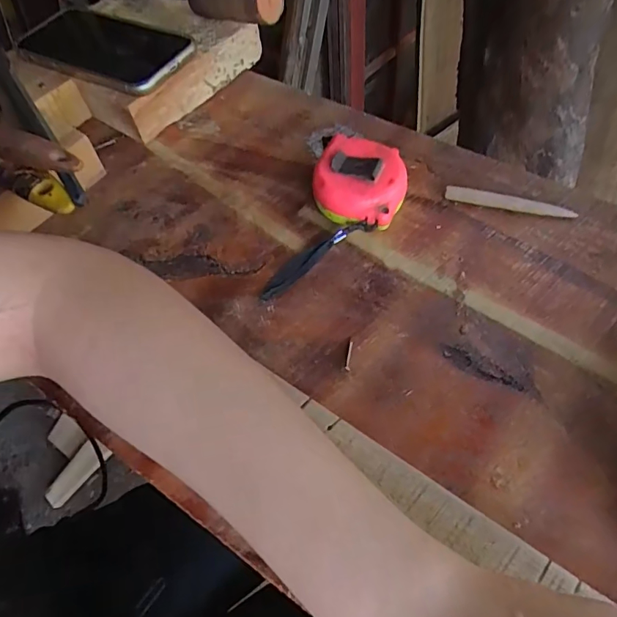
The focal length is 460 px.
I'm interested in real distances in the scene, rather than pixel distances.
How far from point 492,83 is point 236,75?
30.42 inches

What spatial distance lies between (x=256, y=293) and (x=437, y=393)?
0.421ft

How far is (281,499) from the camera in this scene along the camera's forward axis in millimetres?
172

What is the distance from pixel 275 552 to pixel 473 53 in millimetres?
1198

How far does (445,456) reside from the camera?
9.43 inches

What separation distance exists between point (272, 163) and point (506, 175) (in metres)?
0.182

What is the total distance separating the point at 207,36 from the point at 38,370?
344mm

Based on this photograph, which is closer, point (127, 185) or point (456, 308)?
point (456, 308)

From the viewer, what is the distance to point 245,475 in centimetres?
17.7

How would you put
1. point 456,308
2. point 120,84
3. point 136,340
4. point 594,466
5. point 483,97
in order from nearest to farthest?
1. point 136,340
2. point 594,466
3. point 456,308
4. point 120,84
5. point 483,97

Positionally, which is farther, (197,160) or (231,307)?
(197,160)

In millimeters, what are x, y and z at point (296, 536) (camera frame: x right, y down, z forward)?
(-4, 84, 168)

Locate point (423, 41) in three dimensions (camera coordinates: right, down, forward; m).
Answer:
(0.297, -0.687, 1.175)

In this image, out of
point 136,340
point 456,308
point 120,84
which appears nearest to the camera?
point 136,340

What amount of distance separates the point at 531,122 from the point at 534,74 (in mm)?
98

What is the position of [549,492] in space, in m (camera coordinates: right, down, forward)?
(0.121, 0.092, 0.229)

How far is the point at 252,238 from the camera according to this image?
32.6 centimetres

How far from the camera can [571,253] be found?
309 millimetres

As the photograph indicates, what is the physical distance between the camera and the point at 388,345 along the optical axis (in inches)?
10.88

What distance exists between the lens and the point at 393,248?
31.8 centimetres

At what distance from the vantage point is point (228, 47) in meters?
0.409

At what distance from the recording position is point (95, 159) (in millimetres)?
351

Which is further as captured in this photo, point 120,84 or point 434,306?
point 120,84
